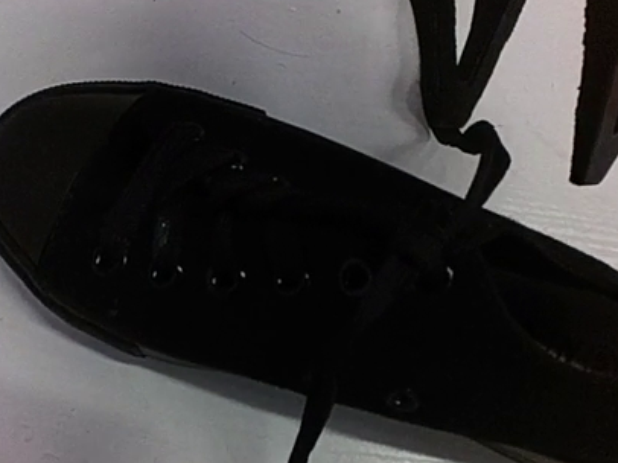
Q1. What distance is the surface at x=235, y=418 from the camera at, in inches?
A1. 6.1 in

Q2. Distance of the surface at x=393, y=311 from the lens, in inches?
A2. 4.4 in

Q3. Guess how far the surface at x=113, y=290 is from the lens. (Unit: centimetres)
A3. 12.5 cm

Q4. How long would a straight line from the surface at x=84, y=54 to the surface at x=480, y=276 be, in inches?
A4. 7.9 in

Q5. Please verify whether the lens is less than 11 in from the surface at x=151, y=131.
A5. yes

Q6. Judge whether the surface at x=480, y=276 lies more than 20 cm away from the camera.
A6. no

